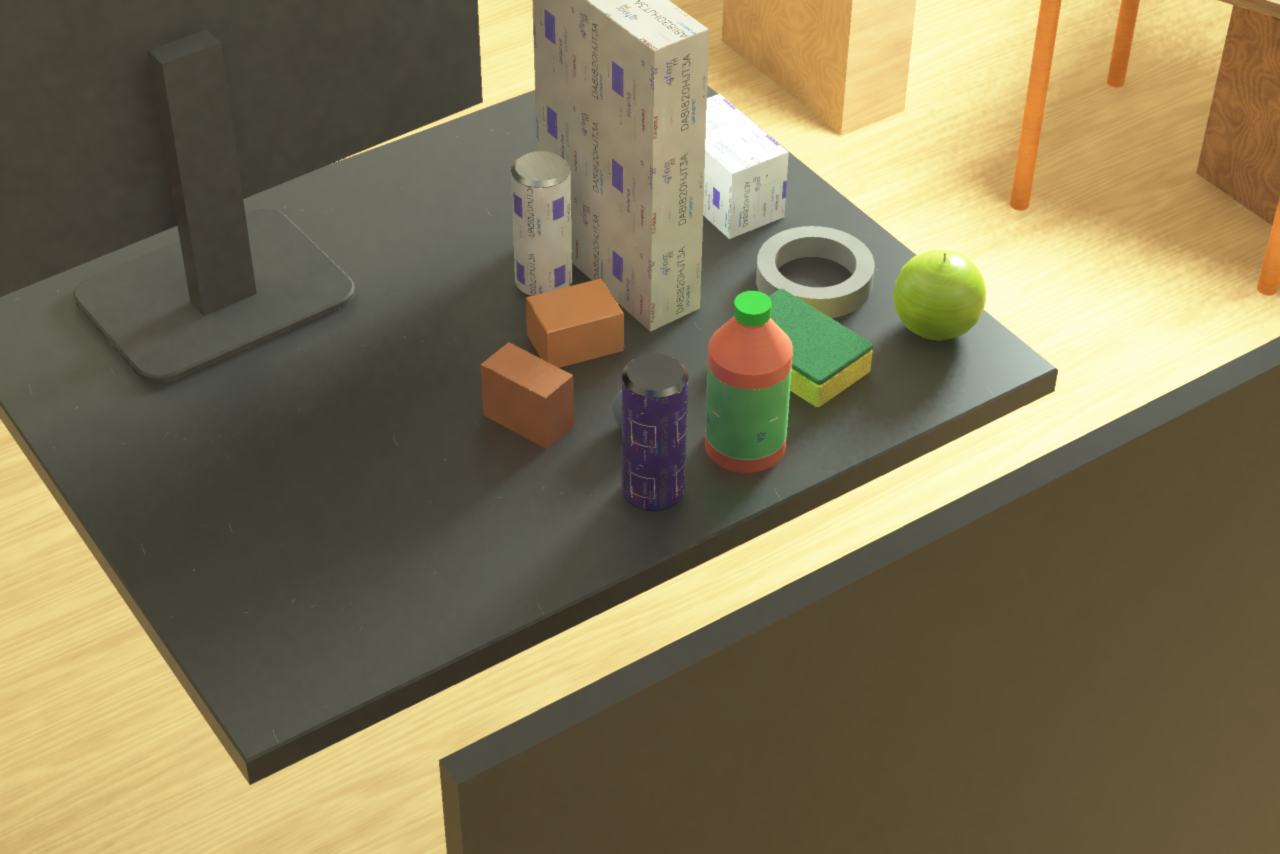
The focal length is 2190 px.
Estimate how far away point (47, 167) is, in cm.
182.8
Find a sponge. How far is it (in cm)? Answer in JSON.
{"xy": [819, 349], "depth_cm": 192.8}
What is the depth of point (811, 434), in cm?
189.5
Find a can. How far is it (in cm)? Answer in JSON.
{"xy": [654, 431], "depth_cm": 175.8}
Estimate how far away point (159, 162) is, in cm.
189.6
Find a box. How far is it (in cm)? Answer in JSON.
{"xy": [628, 143], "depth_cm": 188.8}
